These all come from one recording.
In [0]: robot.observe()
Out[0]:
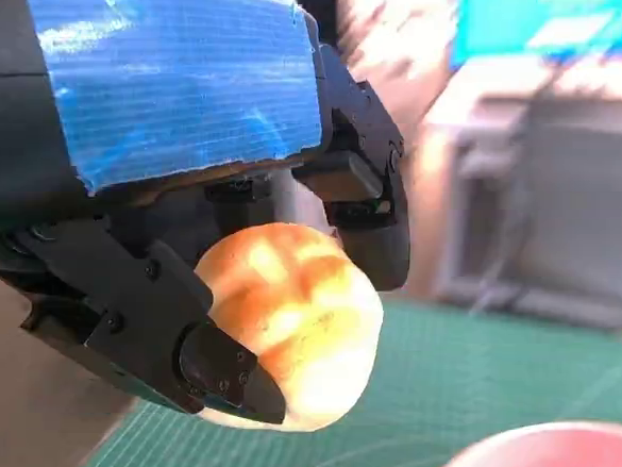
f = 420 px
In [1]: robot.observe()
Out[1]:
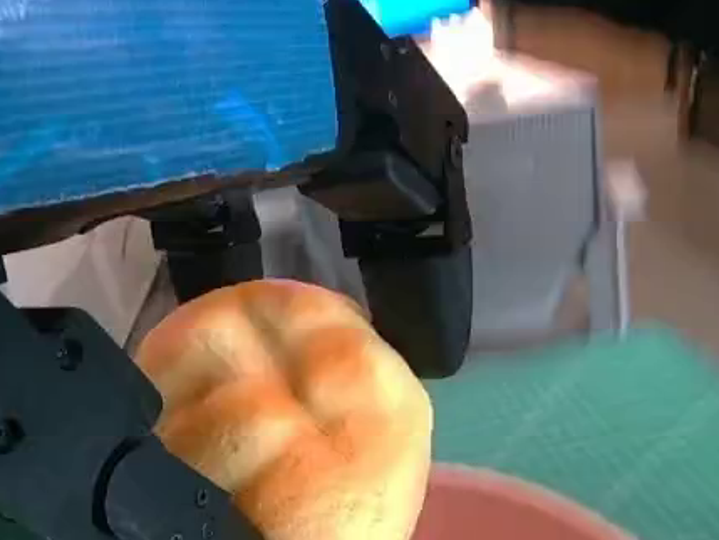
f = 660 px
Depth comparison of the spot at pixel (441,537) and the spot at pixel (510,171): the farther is the spot at pixel (510,171).
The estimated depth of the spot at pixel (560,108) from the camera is 0.994 m.
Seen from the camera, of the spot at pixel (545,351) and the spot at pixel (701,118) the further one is the spot at pixel (701,118).
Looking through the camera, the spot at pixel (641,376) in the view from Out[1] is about 0.467 m away.
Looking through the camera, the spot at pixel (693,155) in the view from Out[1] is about 3.220 m away.
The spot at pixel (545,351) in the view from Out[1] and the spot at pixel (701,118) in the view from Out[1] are 2.984 m apart.
